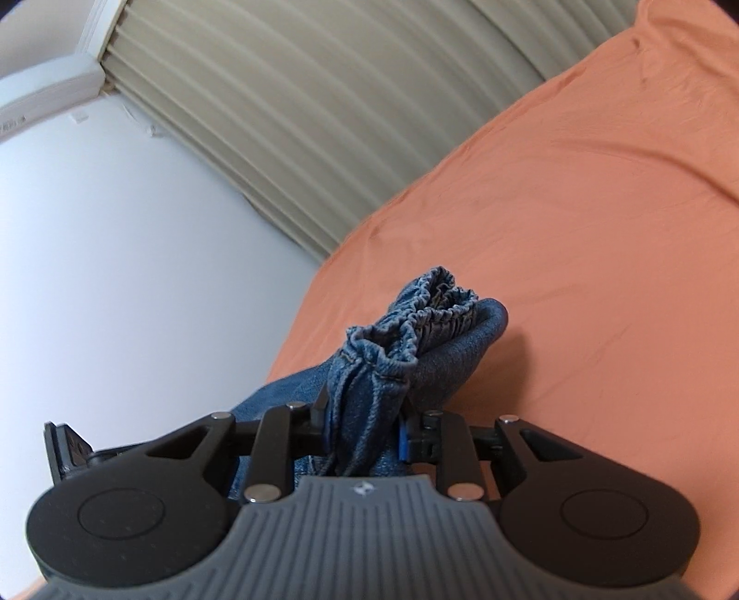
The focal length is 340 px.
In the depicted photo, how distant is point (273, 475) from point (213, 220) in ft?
4.967

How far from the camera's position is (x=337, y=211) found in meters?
1.430

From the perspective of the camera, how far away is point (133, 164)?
1.193 meters

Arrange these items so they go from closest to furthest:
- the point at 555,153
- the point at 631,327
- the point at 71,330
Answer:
the point at 631,327
the point at 555,153
the point at 71,330

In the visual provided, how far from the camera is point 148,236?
1138mm

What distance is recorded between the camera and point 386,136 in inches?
46.51

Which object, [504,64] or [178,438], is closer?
[178,438]

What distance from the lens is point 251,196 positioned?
144.7 centimetres

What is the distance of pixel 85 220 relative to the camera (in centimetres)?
96.7

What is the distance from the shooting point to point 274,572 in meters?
0.037

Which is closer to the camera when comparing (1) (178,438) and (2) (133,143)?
(1) (178,438)

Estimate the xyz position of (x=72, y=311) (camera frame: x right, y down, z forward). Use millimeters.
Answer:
(-975, 1, 838)

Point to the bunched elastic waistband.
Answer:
[416, 319]

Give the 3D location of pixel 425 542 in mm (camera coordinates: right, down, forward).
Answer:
(9, 36, 44)

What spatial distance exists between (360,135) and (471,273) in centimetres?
103.8

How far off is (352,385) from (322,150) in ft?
4.440

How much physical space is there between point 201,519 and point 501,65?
1.325 meters

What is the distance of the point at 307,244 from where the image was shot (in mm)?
1548
